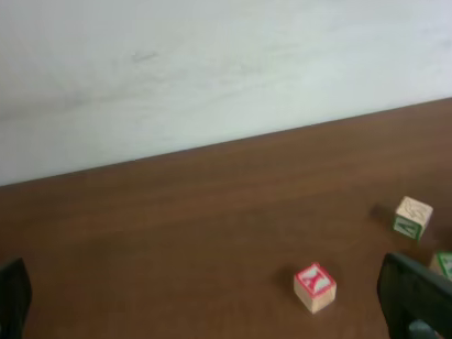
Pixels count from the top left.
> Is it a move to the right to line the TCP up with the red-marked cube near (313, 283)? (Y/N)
Y.
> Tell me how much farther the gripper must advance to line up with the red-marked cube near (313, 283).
0.190 metres.
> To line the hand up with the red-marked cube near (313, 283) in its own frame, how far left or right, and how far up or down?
0.107 metres right, 0.205 metres down.
